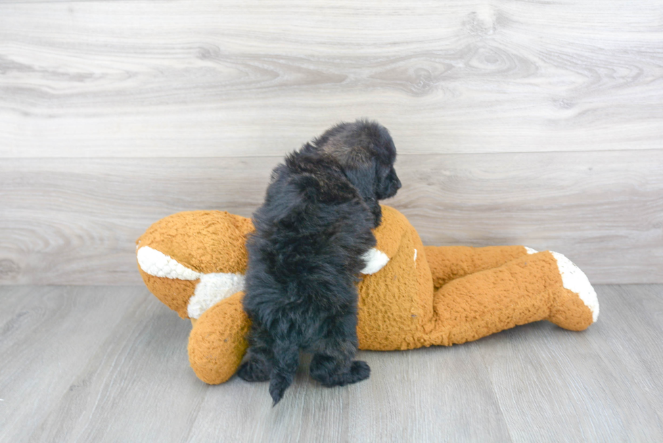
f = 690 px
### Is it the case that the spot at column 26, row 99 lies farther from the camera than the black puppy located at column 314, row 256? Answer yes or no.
Yes.

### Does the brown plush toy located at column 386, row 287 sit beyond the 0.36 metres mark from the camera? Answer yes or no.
Yes.

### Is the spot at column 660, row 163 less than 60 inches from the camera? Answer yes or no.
Yes.

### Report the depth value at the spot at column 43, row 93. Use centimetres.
99 centimetres.

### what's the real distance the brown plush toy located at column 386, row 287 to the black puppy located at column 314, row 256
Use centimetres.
13 centimetres.

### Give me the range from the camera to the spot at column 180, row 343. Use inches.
36 inches.

